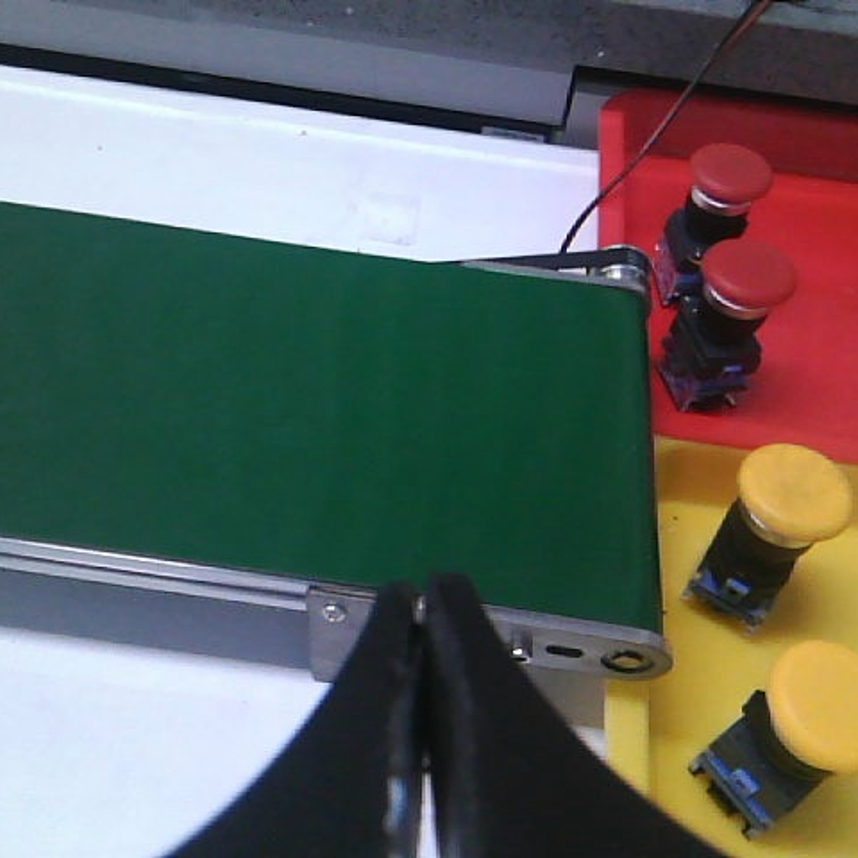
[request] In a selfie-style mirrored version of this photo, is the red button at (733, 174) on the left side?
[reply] Yes.
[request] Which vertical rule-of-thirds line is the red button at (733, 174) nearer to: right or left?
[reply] Right.
